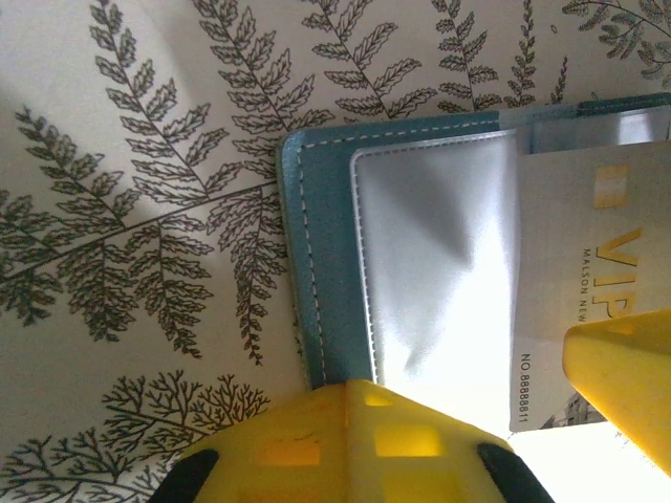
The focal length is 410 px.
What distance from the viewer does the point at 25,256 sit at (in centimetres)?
6.1

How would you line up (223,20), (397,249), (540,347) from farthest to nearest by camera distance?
(540,347), (397,249), (223,20)

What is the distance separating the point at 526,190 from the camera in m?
0.103

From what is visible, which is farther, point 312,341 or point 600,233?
point 600,233

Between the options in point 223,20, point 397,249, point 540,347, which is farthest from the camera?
point 540,347

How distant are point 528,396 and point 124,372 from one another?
10.9 cm

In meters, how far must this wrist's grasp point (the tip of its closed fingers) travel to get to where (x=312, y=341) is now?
0.018

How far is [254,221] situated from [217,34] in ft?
0.109

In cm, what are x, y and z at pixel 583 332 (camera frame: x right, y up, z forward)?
(6.0, -2.0, 10.0)

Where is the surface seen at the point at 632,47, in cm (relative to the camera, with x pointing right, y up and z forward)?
(10.3, 7.2, 14.2)

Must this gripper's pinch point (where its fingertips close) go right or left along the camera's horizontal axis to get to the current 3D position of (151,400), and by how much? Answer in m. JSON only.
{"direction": "left", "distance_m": 0.036}

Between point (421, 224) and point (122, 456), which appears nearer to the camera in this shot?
point (122, 456)

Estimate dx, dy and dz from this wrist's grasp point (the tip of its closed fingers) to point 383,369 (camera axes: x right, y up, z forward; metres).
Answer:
(0.009, 0.007, 0.002)

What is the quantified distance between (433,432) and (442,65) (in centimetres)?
8.1

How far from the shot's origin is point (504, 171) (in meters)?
0.100

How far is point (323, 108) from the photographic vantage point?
0.083 meters

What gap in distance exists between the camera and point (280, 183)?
80mm

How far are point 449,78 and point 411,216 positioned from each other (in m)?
0.037

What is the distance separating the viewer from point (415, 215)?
0.301 feet

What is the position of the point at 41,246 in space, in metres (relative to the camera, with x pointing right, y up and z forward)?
(-0.045, 0.001, 0.061)

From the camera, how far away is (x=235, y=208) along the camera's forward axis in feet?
0.251

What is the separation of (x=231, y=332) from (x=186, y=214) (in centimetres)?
2.5

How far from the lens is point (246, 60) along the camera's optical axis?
7.3cm

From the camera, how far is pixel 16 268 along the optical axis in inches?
2.38

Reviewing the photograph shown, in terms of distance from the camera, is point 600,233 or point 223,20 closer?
point 223,20

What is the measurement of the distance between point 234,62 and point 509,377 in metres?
0.107

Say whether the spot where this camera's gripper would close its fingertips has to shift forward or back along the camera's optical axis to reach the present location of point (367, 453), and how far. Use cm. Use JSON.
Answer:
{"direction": "back", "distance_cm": 3.2}
